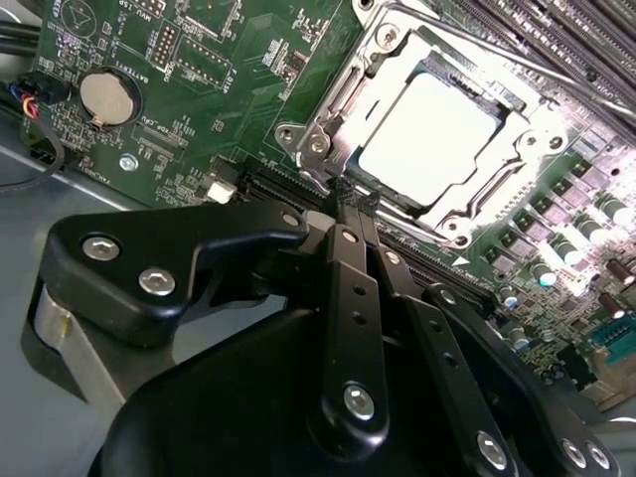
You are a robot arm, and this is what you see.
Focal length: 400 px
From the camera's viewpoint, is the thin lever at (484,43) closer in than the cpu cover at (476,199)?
Yes
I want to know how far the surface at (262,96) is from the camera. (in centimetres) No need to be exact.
15
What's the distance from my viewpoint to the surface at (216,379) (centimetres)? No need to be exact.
6
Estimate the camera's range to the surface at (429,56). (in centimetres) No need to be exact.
14
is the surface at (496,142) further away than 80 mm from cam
Yes
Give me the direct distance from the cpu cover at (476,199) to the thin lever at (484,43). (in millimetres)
61
